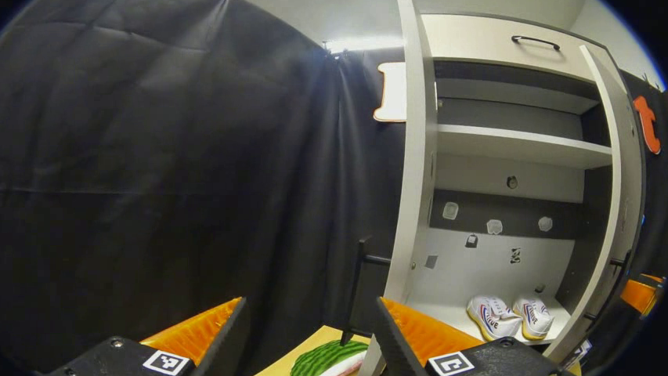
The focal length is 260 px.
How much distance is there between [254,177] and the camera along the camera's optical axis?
0.644m

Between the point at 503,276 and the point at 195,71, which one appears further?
the point at 503,276

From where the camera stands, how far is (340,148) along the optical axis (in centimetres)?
99.3

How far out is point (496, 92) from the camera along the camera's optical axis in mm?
495

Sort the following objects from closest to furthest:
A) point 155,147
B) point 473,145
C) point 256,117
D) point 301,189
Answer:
1. point 155,147
2. point 473,145
3. point 256,117
4. point 301,189

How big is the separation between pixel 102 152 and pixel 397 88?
92.0 cm

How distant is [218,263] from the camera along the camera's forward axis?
1.798 feet

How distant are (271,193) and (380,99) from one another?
59.3 centimetres

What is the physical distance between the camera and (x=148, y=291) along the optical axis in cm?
37.5

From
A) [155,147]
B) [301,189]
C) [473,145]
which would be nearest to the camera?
[155,147]

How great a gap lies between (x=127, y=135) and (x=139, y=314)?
42.3 cm

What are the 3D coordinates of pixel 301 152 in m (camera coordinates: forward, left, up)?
(0.817, 0.105, 0.135)

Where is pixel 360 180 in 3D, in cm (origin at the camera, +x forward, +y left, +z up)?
(96.9, -10.4, 3.3)

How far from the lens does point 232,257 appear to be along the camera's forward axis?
1.935ft

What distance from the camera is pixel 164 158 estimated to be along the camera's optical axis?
412 millimetres

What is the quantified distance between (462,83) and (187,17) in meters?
0.679

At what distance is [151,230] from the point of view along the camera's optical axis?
39.4 cm

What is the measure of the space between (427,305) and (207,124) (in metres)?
0.726

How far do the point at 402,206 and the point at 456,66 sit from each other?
0.427 metres

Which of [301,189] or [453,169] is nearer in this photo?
[453,169]

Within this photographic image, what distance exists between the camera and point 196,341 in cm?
7.8

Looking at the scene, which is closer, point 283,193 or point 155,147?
point 155,147

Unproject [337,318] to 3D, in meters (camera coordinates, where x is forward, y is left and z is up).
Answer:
(0.993, -0.026, -0.668)
